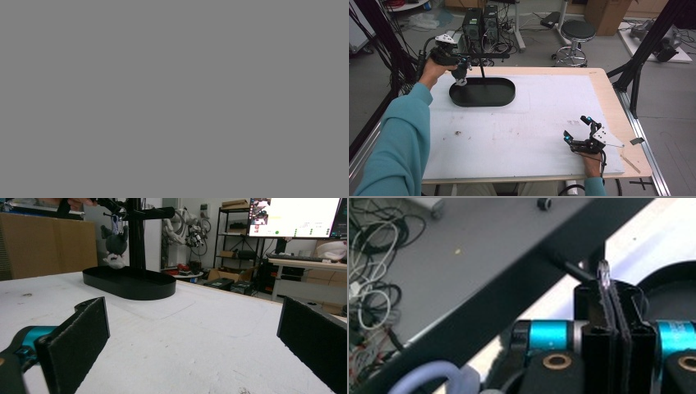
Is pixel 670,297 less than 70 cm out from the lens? Yes.
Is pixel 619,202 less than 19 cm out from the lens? Yes.
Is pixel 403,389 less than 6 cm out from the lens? No.
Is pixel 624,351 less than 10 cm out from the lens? Yes.
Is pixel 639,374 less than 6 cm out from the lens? No.
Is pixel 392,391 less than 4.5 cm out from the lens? No.
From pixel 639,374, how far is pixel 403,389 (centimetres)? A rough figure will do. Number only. 7
